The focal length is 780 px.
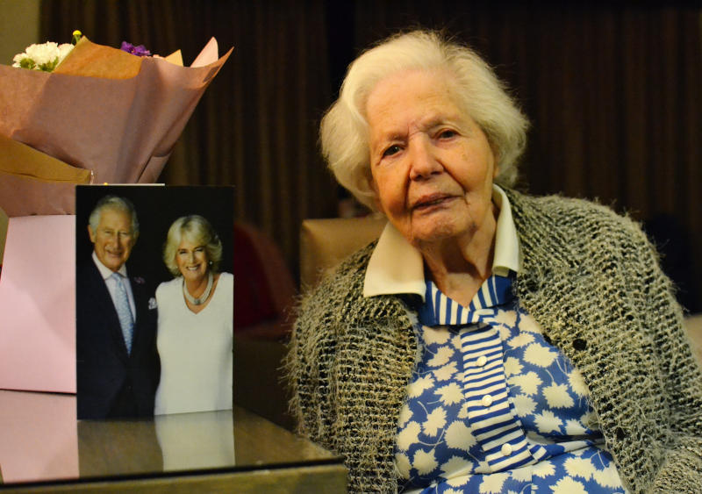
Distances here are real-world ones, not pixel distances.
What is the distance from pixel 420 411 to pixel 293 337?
0.32 meters

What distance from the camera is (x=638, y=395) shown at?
128cm

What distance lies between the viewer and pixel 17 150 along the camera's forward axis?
926 millimetres

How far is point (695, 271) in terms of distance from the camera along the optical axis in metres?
3.86

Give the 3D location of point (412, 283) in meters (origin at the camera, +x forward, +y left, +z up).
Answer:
(1.41, -0.11, -0.07)

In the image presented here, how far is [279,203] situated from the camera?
3439 mm

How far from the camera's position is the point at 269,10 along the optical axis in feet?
11.1

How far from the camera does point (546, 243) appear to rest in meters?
1.42

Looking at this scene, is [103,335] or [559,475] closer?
[103,335]

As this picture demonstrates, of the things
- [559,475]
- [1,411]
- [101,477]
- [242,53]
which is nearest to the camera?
[101,477]

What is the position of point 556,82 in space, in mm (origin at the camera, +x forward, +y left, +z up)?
(3740, -985, 785)

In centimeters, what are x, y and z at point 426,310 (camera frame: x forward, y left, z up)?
(142, -14, -12)

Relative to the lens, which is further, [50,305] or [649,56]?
[649,56]

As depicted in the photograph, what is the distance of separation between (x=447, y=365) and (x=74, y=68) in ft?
2.58

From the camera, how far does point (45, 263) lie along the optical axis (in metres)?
0.98

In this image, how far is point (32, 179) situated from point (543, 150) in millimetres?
3121

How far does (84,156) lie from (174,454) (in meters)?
0.45

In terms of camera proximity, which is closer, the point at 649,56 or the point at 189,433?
the point at 189,433

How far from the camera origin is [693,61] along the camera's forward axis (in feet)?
12.4

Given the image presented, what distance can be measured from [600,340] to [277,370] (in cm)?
63

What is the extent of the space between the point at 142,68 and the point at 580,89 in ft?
10.4

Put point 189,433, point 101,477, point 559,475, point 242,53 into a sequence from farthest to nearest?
1. point 242,53
2. point 559,475
3. point 189,433
4. point 101,477

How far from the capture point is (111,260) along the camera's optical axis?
0.81 metres
